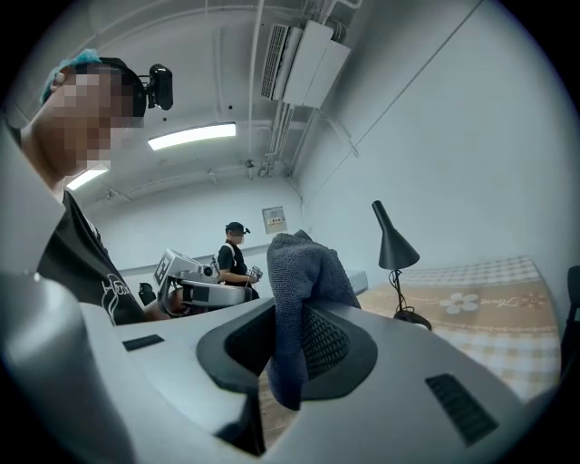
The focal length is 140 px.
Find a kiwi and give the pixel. I can't tell, because I don't see any kiwi.
